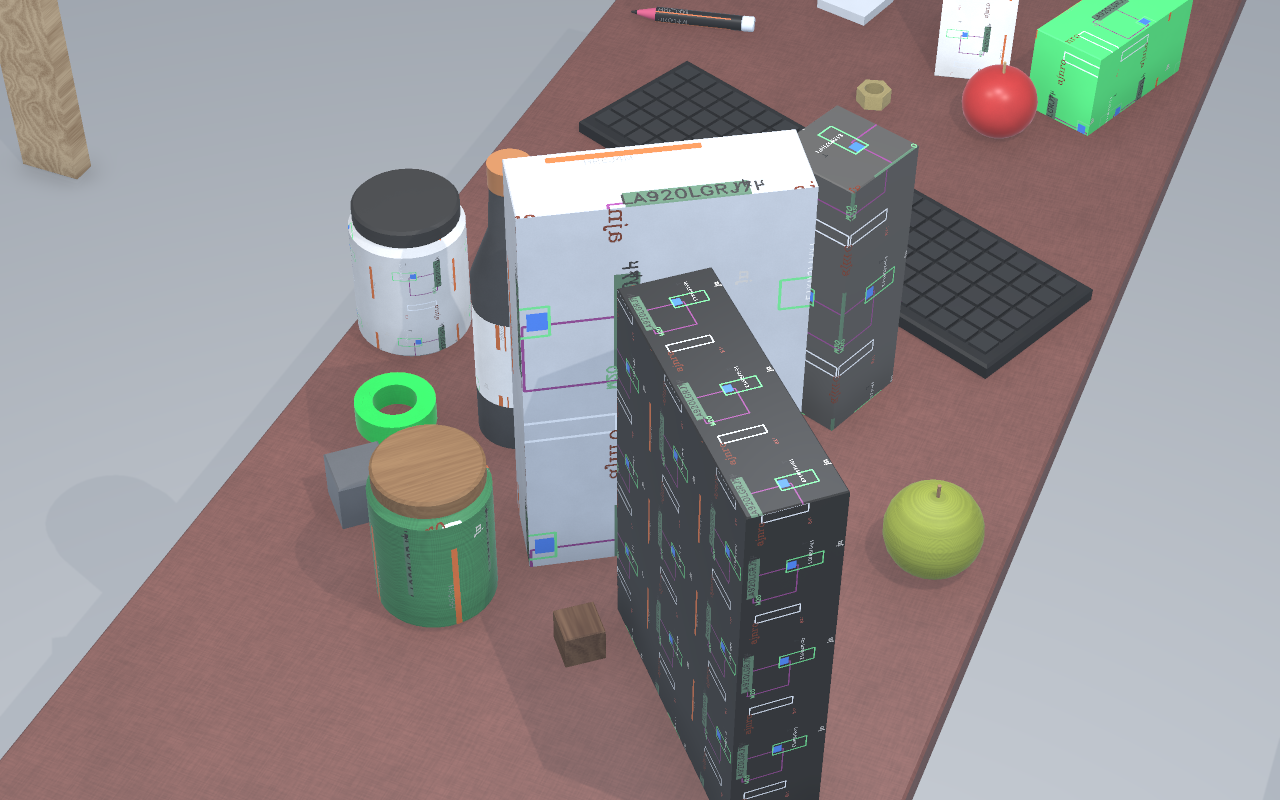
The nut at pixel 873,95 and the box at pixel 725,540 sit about 0.8 m from each other.
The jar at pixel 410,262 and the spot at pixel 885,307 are 0.3 m apart.
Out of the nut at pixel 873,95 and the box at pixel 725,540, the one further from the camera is the nut.
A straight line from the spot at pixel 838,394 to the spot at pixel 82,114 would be 1.7 m long.
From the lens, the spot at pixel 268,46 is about 3.1 m away.
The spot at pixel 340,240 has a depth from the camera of 2.8 m.
